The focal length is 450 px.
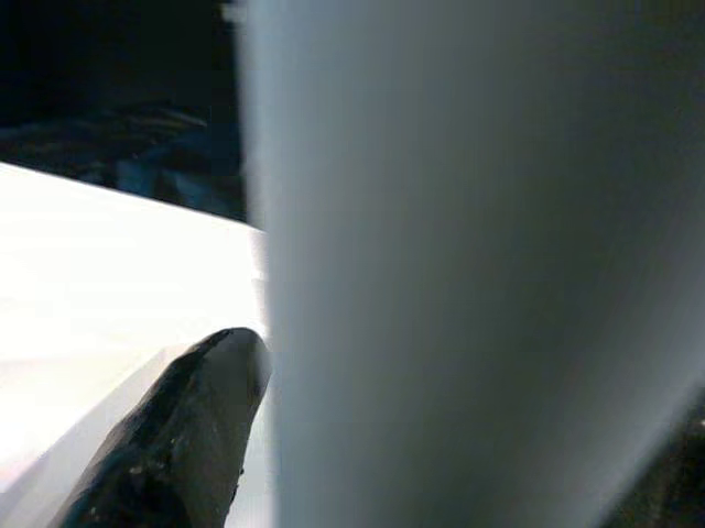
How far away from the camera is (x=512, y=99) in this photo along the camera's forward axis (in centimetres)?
6.2

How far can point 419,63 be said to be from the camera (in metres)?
0.097

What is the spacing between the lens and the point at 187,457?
61 mm

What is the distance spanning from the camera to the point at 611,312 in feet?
0.177

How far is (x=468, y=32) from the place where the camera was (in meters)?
0.069

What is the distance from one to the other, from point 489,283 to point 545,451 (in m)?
0.023

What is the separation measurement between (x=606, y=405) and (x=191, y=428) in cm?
5.6

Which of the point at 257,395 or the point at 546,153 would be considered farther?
the point at 257,395

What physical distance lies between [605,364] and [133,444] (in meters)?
0.063

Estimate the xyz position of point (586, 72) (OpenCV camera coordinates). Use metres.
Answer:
(0.027, -0.022, 0.052)

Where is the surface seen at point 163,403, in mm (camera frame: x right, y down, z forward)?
(-29, 22, 67)

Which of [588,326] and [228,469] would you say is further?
[228,469]

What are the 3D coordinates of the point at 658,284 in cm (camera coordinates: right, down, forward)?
(3.6, 0.3, 5.3)

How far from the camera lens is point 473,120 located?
7.9cm

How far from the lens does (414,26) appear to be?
0.244ft

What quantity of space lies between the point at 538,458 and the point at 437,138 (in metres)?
0.066

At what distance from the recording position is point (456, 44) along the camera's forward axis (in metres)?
0.076

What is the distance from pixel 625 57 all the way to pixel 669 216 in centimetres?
1.9

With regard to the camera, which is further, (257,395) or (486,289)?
(257,395)

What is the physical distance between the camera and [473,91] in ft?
0.267
